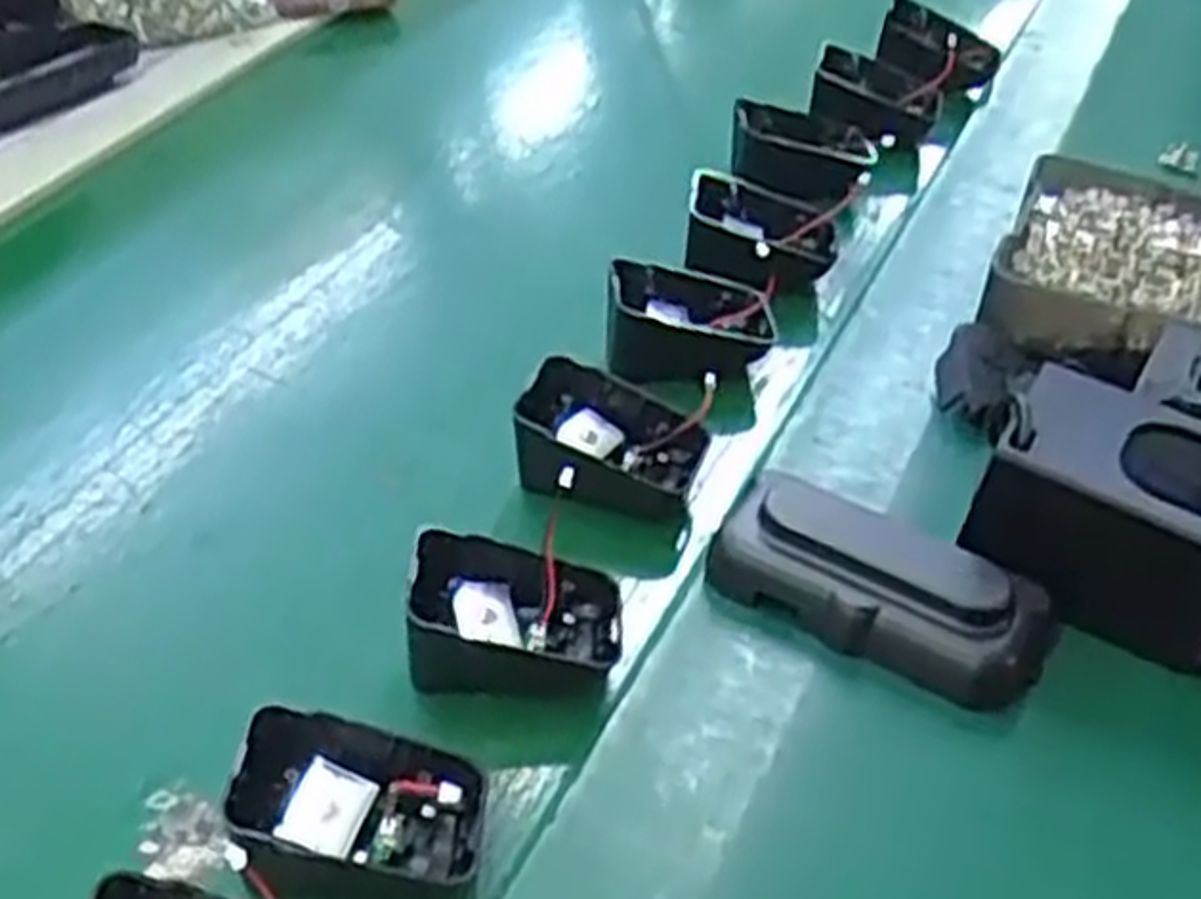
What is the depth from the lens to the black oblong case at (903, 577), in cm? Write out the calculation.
Edge pixels: (725, 517), (1044, 667)
Physical span across the view ≈ 11.5 cm
Span in pixels = √((1044 - 725)² + (667 - 517)²) = 353 px
Focal length ≈ 1340 px
Depth = focal length · physical span / span in pixels = 1340 · 11.5 / 353 = 43.7 cm
